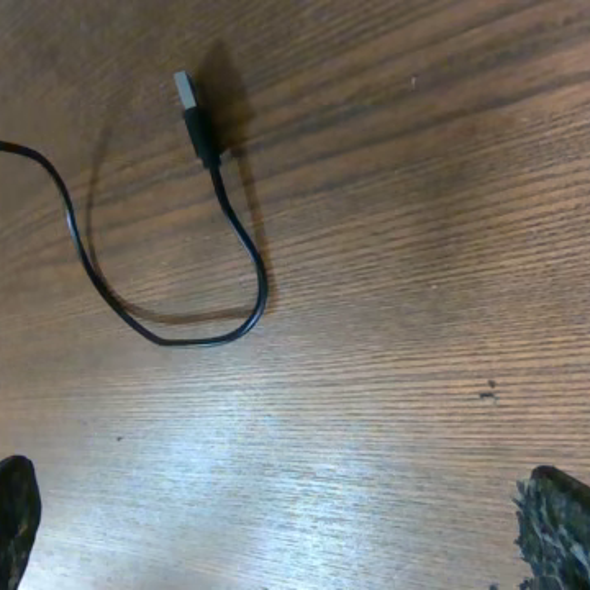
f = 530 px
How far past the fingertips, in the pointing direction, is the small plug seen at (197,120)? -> 12.3 centimeters.
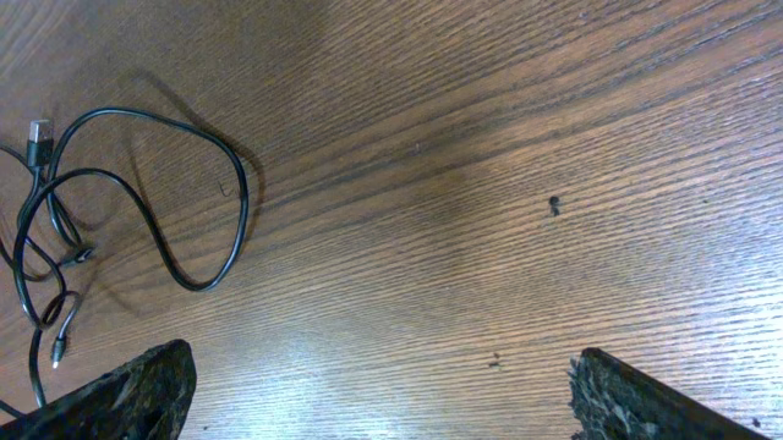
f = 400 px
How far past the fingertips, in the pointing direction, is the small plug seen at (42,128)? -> 18.4 centimeters.
